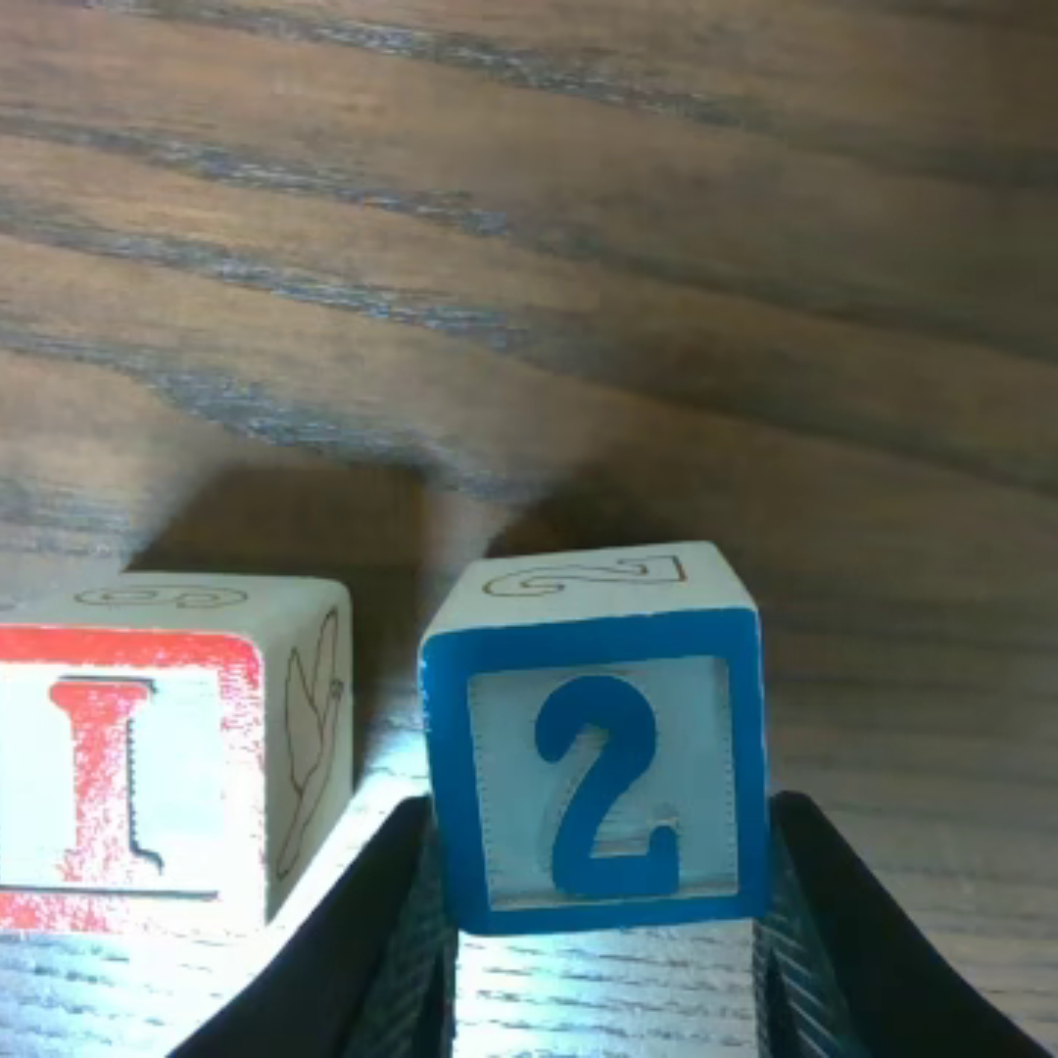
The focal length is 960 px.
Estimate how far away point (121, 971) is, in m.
0.12
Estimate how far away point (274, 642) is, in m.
0.09
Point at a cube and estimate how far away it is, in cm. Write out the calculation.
Location: (589, 671)
Edge pixels: (429, 752), (763, 726)
Size in the image = sqrt((763 - 429)^2 + (752 - 726)^2) = 335 px
Physical size: about 2.9 cm
Distance from the camera = focal length * physical size / size in the image = 960 * 2.9 / 335 = 8.3 cm
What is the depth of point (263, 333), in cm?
11.3
